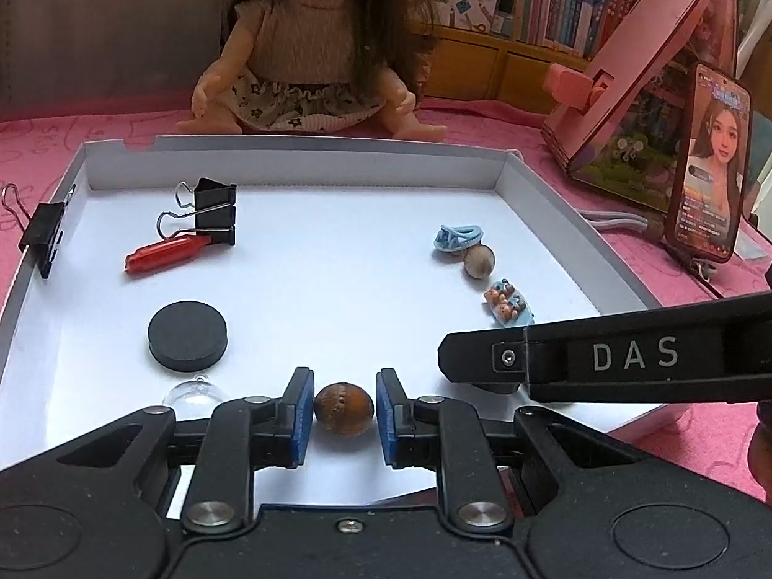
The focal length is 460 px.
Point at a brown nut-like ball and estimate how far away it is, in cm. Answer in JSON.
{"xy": [344, 408], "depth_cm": 15.2}
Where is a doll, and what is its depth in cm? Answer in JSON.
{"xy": [318, 32], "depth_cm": 34.8}
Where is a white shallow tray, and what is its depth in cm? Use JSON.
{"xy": [544, 199], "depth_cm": 30.2}
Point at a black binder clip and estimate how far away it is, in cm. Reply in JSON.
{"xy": [216, 212], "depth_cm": 22.8}
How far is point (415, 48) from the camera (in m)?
0.388
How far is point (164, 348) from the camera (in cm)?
17.3
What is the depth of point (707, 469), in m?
0.169
